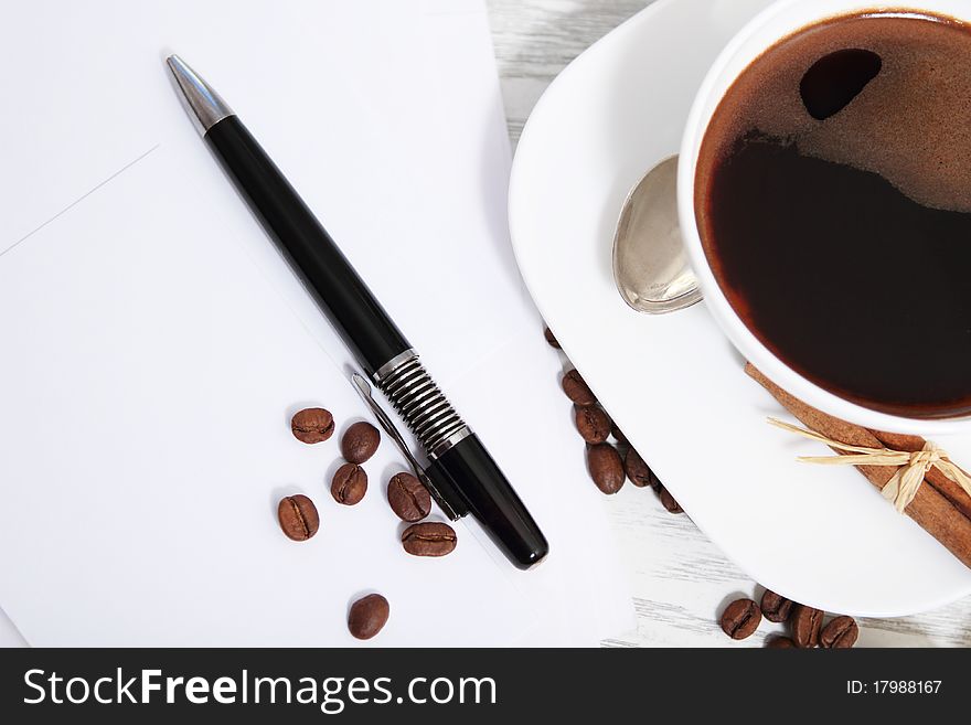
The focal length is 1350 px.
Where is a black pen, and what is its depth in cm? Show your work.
Location: (365, 329)
Edge pixels: (171, 55), (533, 563)
Size in the image = sqrt((533 - 171)**2 + (563 - 55)**2) = 624 px
Real size ~ 13.8 cm
Depth = focal length * real size / size in the image = 1350 * 13.8 / 624 = 29.9 cm
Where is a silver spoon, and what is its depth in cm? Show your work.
Location: (653, 246)
Edge pixels: (651, 169), (655, 313)
Size in the image = sqrt((655 - 651)**2 + (313 - 169)**2) = 144 px
Real size ~ 3.0 cm
Depth = focal length * real size / size in the image = 1350 * 3.0 / 144 = 28.1 cm
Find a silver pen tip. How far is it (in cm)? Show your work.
Location: (198, 96)
Edge pixels: (170, 55), (216, 123)
Size in the image = sqrt((216 - 170)**2 + (123 - 55)**2) = 82 px
Real size ~ 1.8 cm
Depth = focal length * real size / size in the image = 1350 * 1.8 / 82 = 29.6 cm
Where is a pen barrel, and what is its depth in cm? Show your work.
Location: (308, 246)
Edge pixels: (217, 123), (390, 359)
Size in the image = sqrt((390 - 217)**2 + (359 - 123)**2) = 293 px
Real size ~ 6.5 cm
Depth = focal length * real size / size in the image = 1350 * 6.5 / 293 = 29.9 cm
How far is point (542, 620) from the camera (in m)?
0.316
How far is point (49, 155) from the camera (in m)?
0.302
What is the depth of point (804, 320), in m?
0.257
